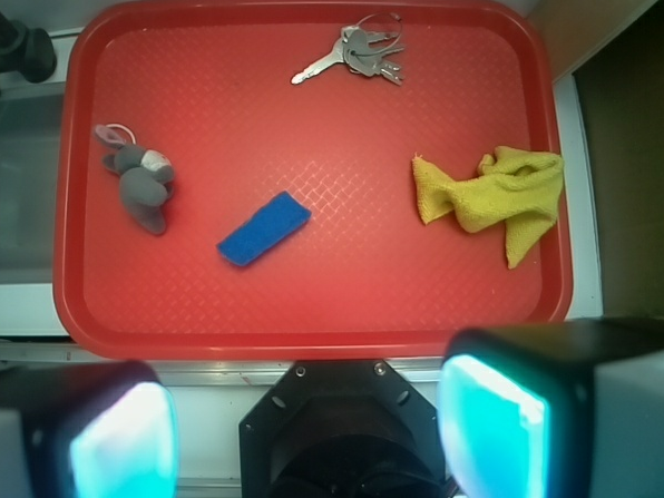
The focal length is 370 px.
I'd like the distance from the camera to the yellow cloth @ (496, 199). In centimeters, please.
29.4 cm
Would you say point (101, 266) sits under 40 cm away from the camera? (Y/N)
Y
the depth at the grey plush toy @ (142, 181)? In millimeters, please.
260 mm
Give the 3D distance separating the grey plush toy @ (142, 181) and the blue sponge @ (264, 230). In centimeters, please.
9.7 cm
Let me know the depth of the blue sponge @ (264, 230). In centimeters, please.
28.8 cm
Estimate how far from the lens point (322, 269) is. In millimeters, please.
297 mm
